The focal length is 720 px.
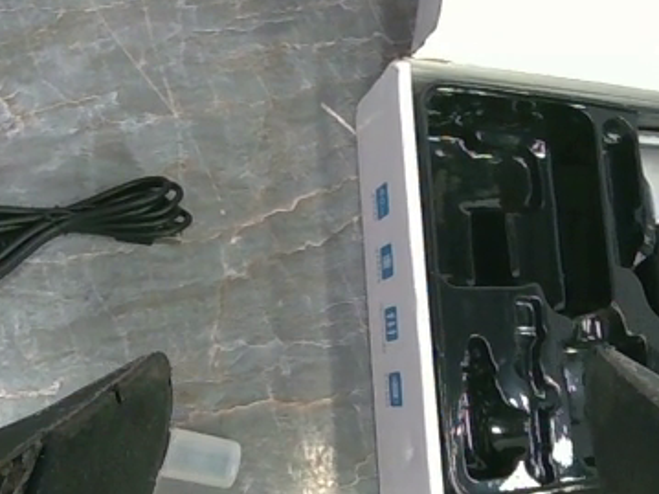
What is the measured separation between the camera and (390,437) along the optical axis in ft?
1.085

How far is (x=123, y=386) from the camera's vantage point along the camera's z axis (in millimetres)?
124

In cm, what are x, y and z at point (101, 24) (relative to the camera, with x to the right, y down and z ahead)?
(-10.6, -10.3, 34.8)

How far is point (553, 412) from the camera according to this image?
32.3cm

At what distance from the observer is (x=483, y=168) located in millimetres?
370

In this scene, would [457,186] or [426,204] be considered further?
[457,186]

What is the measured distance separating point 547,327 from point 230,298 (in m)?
0.150

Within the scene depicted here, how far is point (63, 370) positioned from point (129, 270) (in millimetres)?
51

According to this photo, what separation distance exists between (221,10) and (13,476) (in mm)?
316

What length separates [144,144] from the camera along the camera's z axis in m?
0.343

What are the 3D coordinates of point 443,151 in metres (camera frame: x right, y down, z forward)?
(0.058, -0.048, 0.366)

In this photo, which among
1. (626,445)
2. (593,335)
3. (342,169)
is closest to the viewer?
(626,445)

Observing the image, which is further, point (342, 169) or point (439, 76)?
point (342, 169)

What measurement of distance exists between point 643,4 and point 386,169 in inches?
6.23

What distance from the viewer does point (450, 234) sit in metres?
0.367

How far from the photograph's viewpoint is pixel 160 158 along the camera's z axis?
0.344 m

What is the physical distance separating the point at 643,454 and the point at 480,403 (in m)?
0.207

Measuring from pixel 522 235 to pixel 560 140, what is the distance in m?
0.062

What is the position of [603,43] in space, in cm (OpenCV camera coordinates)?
(13.7, -10.2, 35.4)

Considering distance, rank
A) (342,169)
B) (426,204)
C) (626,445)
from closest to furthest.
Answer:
(626,445)
(426,204)
(342,169)

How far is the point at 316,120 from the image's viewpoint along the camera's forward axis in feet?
1.227

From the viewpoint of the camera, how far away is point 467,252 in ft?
1.201

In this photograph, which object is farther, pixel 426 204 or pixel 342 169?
pixel 342 169
